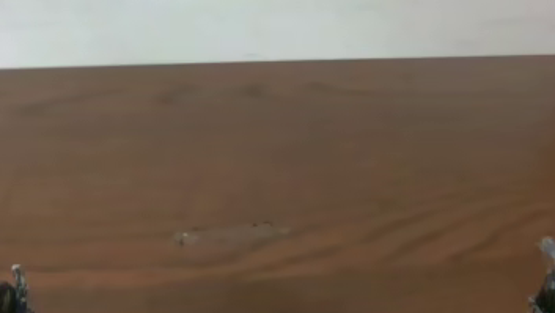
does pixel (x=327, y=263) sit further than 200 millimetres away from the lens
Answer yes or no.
yes
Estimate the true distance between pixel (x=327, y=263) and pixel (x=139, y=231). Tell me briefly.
The estimated distance from pixel (x=139, y=231) to pixel (x=327, y=263) is 133 millimetres.
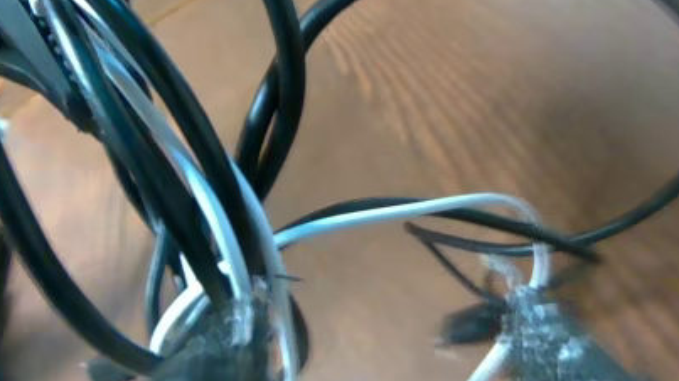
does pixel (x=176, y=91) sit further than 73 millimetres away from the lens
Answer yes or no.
yes
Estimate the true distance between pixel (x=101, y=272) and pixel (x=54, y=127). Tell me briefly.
The estimated distance from pixel (x=54, y=127) to pixel (x=101, y=272) is 367 millimetres.
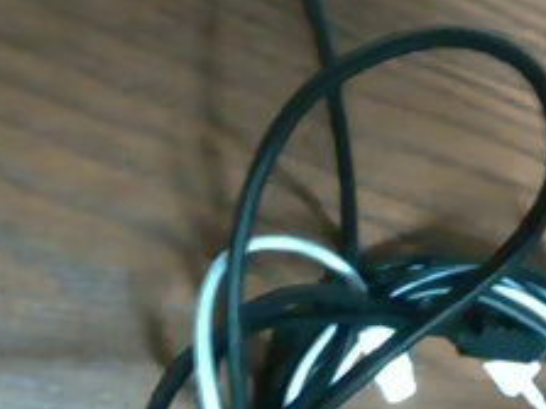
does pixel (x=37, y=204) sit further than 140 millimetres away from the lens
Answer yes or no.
yes
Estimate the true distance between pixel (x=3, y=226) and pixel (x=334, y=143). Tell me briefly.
The estimated distance from pixel (x=334, y=143) to pixel (x=3, y=226) is 95 millimetres.
